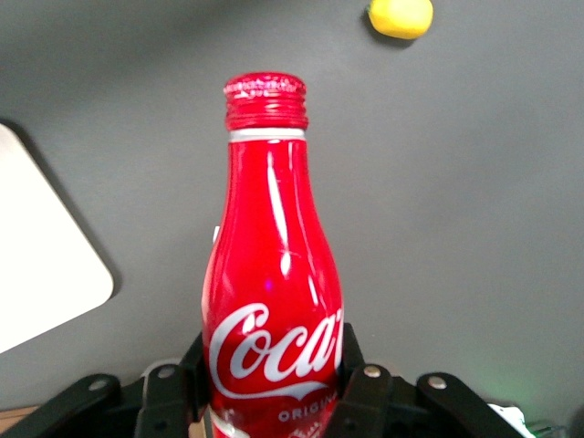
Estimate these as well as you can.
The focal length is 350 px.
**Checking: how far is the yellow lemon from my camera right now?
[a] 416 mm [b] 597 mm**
a

